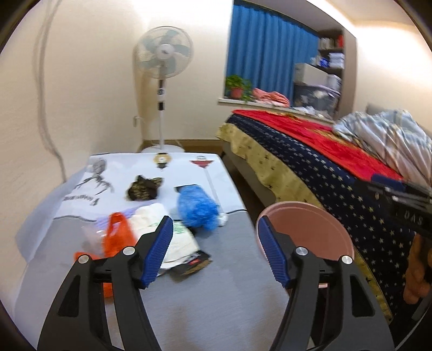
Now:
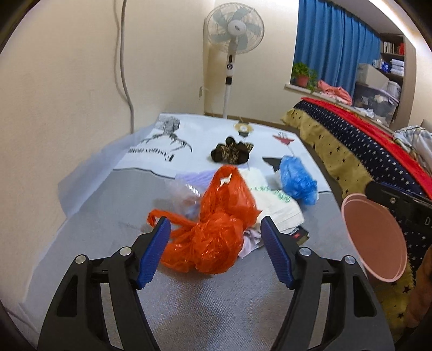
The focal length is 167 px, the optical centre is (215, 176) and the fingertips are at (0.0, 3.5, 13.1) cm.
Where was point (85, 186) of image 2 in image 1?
[36, 235]
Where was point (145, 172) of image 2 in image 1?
[75, 218]
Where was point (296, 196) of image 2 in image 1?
[196, 224]
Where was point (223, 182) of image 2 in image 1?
[115, 226]
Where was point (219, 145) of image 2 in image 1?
[133, 184]
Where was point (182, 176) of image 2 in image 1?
[101, 219]
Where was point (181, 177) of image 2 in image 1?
[100, 220]
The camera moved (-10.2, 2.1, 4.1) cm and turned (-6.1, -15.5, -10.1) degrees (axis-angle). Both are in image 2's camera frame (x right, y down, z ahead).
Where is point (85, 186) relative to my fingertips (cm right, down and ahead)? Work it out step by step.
In image 1: (36, 235)
Lens distortion: too large to triangulate
Depth by eye: about 23.3 cm
Right of the camera: about -23.5 cm
Down from the camera: about 1.9 cm
From the fingertips = (right, down, depth) - fingertips = (-23.5, 1.9, 23.3) - (0.0, 3.5, 13.1) = (-23.5, -1.6, 10.2) cm
Between the fingers? no
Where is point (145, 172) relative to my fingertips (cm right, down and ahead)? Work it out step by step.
In image 1: (75, 218)
Lens distortion: too large to triangulate
Depth by eye: about 30.8 cm
Right of the camera: about -13.9 cm
Down from the camera: about -0.8 cm
From the fingertips = (right, down, depth) - fingertips = (-13.9, -0.8, 30.8) - (0.0, 3.5, 13.1) = (-13.9, -4.3, 17.7) cm
Between the fingers? no
